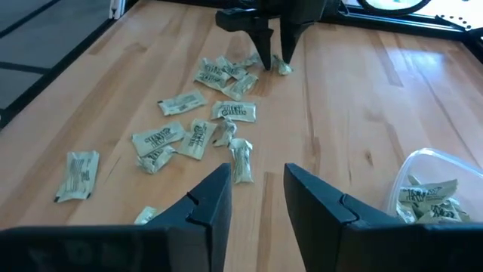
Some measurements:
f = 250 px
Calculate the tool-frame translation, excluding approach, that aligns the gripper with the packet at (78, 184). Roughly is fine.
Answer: 18 cm left; 8 cm down
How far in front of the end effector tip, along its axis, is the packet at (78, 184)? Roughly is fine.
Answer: 12 cm
